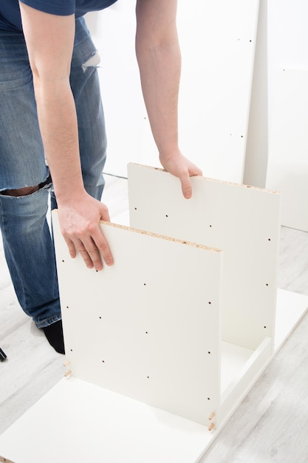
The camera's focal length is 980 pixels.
Measure the width of the white particle board panel located at (x=145, y=320) from the image. Give it in metres. Roughly is fine. Leave out the unit.
=> 0.4
What's the distance from my viewpoint to the white particle board panel located at (x=145, y=320) (metres)? Roughly is fine. Leave out the unit.
=> 2.1
